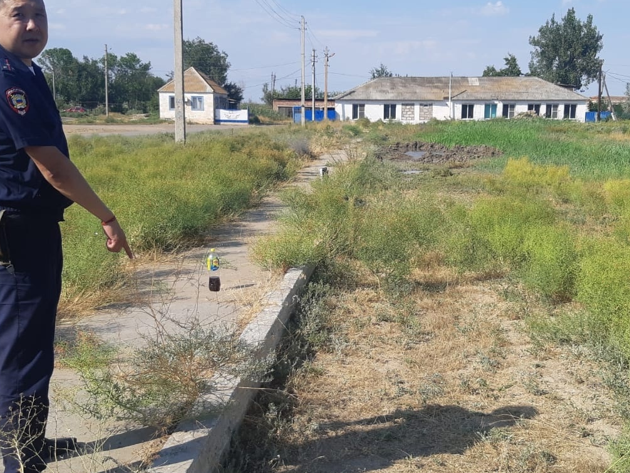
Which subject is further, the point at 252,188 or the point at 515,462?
the point at 252,188

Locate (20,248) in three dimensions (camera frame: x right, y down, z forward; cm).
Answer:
(-113, 5, 258)

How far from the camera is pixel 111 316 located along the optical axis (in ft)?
16.6

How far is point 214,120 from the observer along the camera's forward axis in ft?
214

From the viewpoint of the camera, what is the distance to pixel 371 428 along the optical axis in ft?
12.0

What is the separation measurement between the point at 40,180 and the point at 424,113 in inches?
2430

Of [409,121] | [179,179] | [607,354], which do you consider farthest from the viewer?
[409,121]

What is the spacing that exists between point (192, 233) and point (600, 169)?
472 inches

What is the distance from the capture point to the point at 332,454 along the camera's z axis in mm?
3378

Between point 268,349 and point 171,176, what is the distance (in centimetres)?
670

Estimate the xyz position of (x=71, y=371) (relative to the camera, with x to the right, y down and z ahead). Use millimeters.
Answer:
(-1440, 797, 3948)

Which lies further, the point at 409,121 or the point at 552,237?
the point at 409,121

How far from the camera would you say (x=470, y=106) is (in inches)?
2428

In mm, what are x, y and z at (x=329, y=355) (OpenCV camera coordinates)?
(107, 871, 4771)

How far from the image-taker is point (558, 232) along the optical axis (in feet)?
22.2

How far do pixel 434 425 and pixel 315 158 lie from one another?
1990 centimetres

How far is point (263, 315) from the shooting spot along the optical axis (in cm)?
490

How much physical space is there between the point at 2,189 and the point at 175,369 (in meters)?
1.30

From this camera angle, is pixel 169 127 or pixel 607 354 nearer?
pixel 607 354

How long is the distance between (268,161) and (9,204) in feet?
42.7

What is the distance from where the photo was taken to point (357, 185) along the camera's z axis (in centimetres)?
1114

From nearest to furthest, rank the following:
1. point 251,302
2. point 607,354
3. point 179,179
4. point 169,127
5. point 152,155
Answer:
1. point 607,354
2. point 251,302
3. point 179,179
4. point 152,155
5. point 169,127

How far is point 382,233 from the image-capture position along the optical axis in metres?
6.58
